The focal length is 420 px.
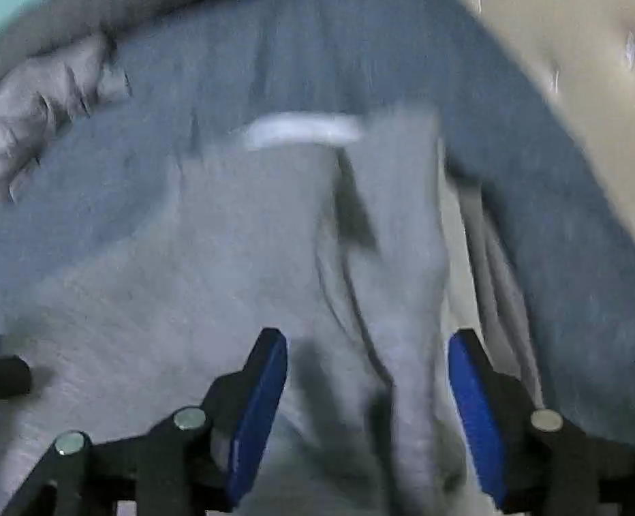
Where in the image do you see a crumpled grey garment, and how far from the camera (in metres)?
[21,127], 0.598 metres

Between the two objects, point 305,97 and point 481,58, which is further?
point 305,97

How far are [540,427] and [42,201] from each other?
70.8 centimetres

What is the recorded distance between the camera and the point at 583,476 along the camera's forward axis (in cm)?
5.5

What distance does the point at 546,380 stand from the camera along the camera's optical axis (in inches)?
9.61

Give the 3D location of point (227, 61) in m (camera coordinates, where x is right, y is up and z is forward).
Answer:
(-0.147, 0.301, 0.593)

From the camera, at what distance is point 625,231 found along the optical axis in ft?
0.880

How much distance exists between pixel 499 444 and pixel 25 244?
669mm

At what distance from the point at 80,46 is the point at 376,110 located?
690mm

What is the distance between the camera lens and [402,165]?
23.5 cm

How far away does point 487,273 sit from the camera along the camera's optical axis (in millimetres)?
242

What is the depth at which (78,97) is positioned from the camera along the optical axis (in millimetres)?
649

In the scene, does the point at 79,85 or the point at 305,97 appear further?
the point at 79,85

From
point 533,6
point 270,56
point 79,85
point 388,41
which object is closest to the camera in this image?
point 533,6

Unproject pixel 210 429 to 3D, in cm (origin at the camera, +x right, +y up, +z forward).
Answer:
(-2.2, -3.4, 7.8)

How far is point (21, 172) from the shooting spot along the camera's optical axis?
0.616 m

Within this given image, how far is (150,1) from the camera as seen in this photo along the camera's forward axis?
679mm

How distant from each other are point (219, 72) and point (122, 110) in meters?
0.186
